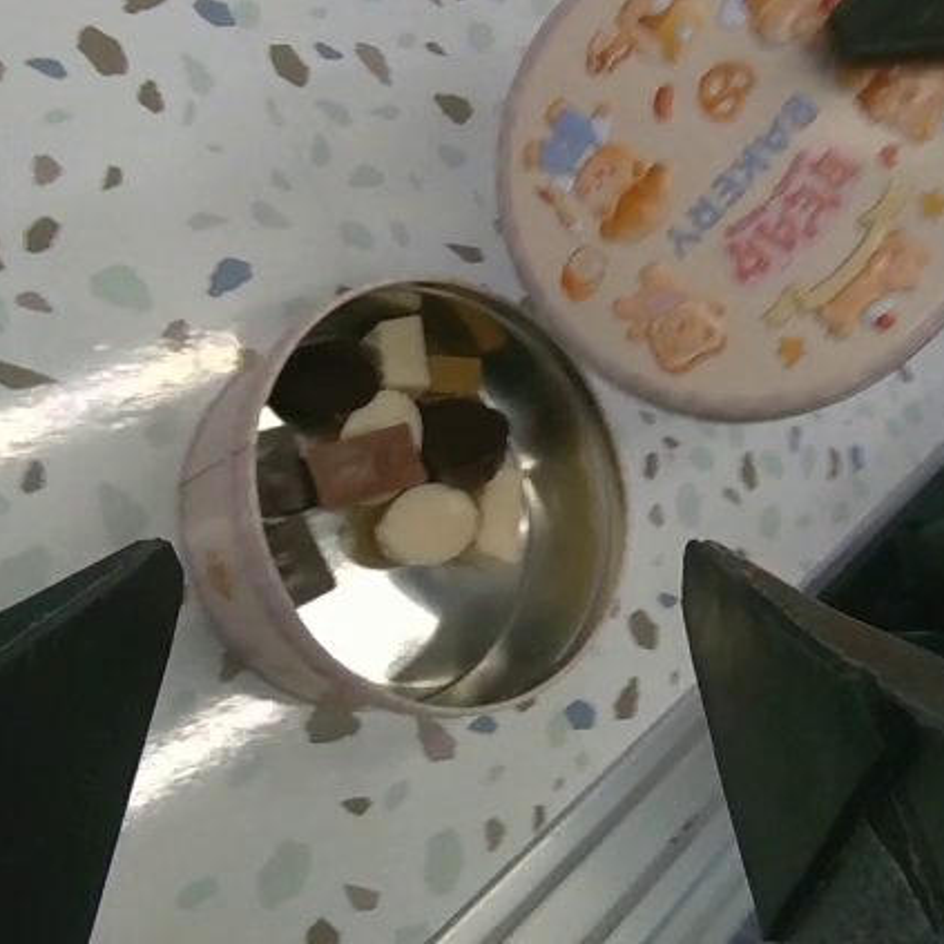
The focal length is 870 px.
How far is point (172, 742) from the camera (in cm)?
26.1
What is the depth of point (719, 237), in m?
0.22
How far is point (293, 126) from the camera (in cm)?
33.7
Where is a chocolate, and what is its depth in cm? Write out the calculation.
Location: (467, 436)
Opposite edges: (464, 398), (464, 489)
Span in pixels = 489 − 398 = 91 px
Physical span ≈ 3.3 cm
Distance from the camera = focal length × physical span / span in pixels = 870 × 3.3 / 91 = 31.5 cm
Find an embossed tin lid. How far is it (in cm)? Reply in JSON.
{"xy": [744, 219], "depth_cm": 21.6}
